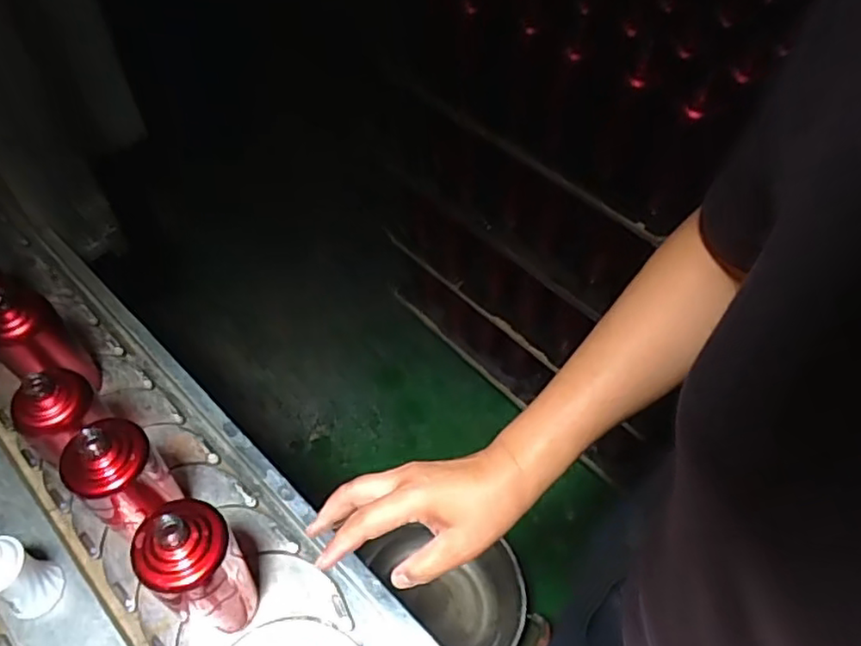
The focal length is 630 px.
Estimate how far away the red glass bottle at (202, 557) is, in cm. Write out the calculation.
Opposite edges: (142, 522), (254, 616)
Actual span: about 13.9 cm
Span in the image = sqrt((254 - 142)^2 + (616 - 522)^2) = 146 px
Depth = focal length * actual span / span in the image = 630 * 13.9 / 146 = 60.0 cm
